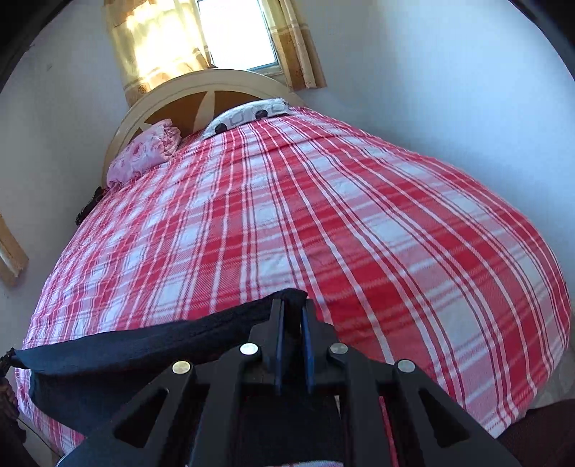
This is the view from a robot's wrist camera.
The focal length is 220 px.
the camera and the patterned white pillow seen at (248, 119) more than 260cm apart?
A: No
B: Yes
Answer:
A
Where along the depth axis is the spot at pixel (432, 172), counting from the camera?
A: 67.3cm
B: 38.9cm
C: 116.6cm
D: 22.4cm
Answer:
B
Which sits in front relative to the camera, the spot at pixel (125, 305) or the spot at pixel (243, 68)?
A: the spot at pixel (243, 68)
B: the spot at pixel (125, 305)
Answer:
B
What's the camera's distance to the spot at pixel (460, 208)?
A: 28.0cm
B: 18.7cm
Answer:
A
